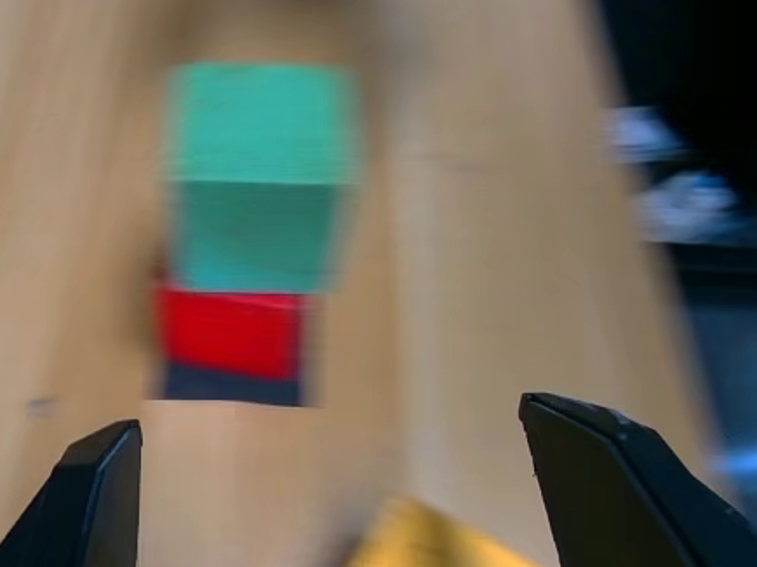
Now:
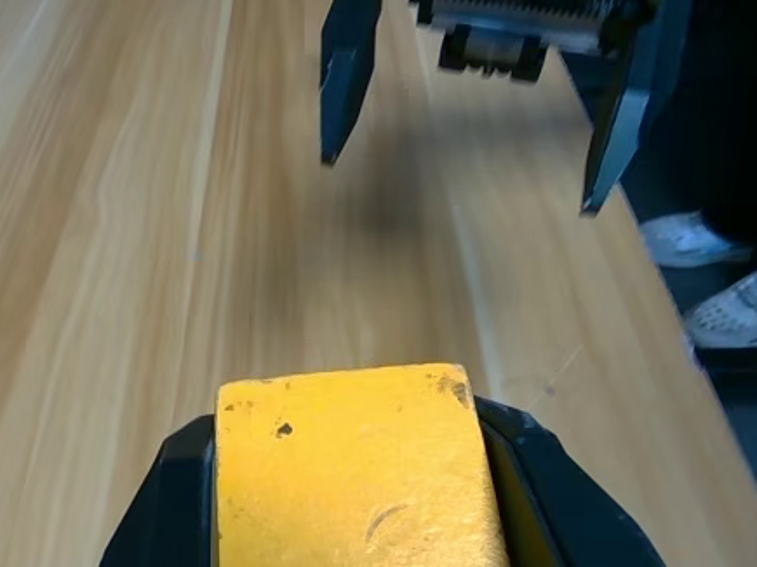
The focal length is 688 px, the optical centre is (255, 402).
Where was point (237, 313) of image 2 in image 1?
[128, 61]
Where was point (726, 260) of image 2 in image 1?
[666, 157]
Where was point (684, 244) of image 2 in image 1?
[629, 136]
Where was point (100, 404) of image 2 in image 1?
out of view
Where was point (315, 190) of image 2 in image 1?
out of view
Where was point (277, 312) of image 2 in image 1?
[174, 63]
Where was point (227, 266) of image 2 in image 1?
[122, 10]
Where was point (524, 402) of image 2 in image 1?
[435, 180]
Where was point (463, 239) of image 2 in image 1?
[395, 8]
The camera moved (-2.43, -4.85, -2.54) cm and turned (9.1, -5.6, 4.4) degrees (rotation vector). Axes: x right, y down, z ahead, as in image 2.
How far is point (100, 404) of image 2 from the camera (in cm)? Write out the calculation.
In image 1: out of view, so can't triangulate
Depth ≈ 30.3 cm
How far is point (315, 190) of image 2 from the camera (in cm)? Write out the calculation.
In image 1: out of view, so can't triangulate
Depth ≈ 37.7 cm
